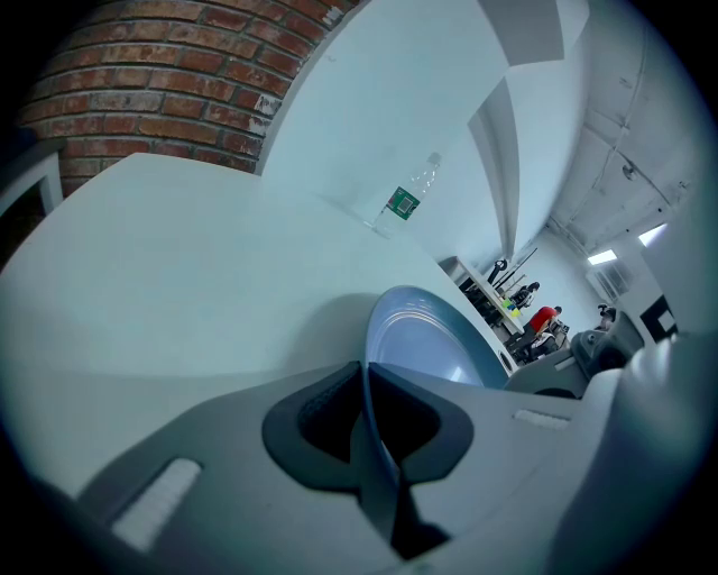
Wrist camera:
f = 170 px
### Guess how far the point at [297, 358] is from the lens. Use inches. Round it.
The camera is 4 inches from the point at [297, 358].

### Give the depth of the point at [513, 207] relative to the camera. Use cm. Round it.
The depth is 122 centimeters.

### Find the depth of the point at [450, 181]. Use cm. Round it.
The point at [450, 181] sits about 79 centimeters away.

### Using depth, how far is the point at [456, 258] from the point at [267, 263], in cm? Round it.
That's roughly 186 centimeters.

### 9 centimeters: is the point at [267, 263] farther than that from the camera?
yes

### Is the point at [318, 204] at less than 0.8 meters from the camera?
yes

